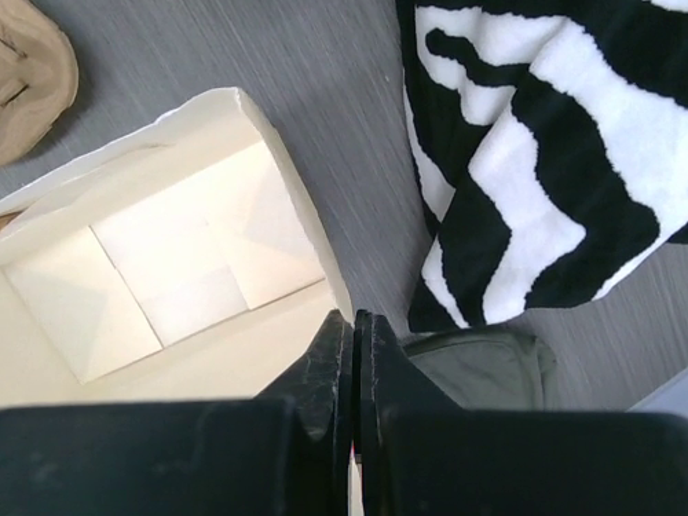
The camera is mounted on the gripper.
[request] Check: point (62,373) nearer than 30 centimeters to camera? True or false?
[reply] false
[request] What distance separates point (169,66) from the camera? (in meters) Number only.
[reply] 0.376
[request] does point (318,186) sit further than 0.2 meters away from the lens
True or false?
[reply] true
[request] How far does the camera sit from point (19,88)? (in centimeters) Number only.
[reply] 35.2
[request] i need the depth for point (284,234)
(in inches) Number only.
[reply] 14.6
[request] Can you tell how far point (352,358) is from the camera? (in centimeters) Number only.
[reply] 10.6
